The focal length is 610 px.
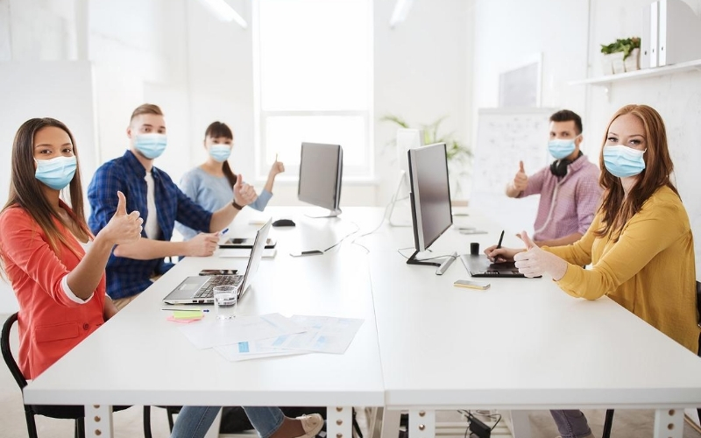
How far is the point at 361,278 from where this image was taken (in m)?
2.25

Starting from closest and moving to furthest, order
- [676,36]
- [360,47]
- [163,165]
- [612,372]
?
[612,372]
[676,36]
[163,165]
[360,47]

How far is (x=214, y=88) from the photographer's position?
630cm

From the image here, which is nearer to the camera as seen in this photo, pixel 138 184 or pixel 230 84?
pixel 138 184

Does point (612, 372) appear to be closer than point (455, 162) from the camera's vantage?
Yes

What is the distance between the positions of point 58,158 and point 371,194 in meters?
4.65

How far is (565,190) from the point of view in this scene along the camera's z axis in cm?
320

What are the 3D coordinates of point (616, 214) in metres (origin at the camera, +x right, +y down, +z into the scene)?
(0.90, -0.02, 2.07)

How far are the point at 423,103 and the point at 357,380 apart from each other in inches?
209

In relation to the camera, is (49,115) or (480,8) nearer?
(49,115)

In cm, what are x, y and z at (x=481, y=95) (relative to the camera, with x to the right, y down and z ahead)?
(127, -120, 591)

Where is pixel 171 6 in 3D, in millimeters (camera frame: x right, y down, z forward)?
(-1755, -2081, 5984)

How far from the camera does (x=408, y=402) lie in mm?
1287

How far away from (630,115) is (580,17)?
210 centimetres

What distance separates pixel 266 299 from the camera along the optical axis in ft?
6.48

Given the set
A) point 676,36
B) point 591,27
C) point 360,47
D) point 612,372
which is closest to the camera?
point 612,372

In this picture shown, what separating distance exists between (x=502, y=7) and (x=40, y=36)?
3615mm

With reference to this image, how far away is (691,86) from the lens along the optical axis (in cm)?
268

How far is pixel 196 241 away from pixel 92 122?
1.75m

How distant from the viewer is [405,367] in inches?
54.9

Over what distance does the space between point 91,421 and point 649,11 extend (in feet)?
8.63

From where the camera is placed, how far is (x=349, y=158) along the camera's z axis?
21.9 feet

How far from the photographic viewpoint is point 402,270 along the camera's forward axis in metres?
2.37
